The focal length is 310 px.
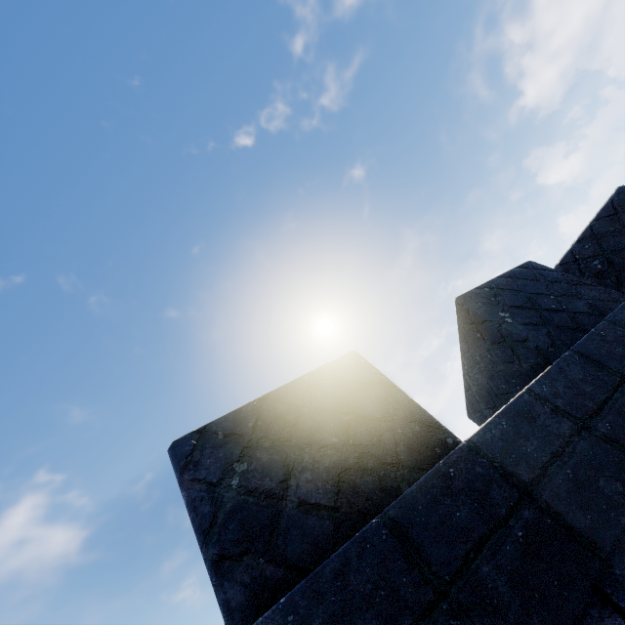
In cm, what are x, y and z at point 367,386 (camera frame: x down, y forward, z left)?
(48, 201, -36)

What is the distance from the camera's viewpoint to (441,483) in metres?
1.25

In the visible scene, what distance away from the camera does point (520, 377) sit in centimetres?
261

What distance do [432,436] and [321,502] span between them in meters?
0.71

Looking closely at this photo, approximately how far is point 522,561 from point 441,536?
26 centimetres

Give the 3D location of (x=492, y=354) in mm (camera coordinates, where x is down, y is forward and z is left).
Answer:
(373, 2746, -1583)

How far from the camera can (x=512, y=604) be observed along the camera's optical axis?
3.15 feet

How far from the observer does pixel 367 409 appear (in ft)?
6.13

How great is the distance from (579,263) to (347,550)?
4.69 m

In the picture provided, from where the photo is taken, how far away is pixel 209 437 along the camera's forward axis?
172 cm

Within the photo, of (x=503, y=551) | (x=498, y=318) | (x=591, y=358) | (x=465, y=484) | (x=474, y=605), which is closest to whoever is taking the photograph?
(x=474, y=605)

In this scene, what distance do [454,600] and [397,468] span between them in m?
0.62

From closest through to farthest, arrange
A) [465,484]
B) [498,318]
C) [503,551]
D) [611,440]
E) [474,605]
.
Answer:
1. [474,605]
2. [503,551]
3. [465,484]
4. [611,440]
5. [498,318]

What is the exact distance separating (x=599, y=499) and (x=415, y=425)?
0.78 meters

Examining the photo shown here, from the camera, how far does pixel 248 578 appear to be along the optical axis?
123 centimetres

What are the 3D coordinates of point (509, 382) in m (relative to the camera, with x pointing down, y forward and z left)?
(0.60, 2.70, -1.70)

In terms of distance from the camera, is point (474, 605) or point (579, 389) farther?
point (579, 389)

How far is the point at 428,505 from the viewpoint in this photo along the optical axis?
119 cm

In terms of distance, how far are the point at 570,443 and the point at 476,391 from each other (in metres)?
1.70

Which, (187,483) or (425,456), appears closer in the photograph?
(187,483)

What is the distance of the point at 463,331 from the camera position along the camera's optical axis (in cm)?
292

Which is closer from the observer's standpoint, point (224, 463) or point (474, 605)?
point (474, 605)

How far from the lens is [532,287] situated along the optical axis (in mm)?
2996
